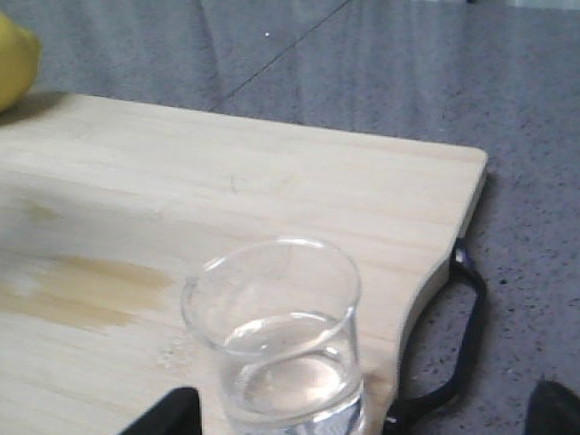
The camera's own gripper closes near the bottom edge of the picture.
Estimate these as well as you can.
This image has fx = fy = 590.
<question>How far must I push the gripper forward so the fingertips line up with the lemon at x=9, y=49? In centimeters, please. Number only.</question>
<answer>29.9</answer>
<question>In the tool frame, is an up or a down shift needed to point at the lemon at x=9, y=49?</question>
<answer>up</answer>
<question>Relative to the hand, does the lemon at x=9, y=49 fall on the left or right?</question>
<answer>left</answer>
